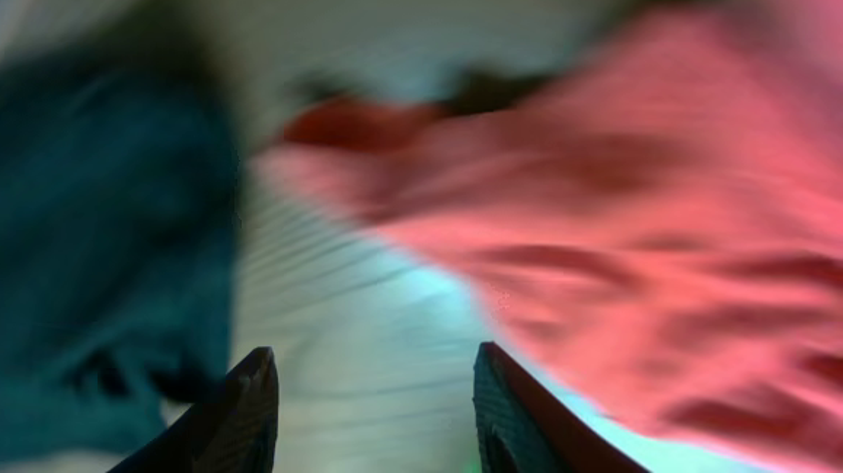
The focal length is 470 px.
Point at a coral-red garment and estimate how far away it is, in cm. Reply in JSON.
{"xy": [628, 203], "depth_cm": 13.1}
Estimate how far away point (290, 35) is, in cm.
15.9
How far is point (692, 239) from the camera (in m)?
0.139
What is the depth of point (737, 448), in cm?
17.3
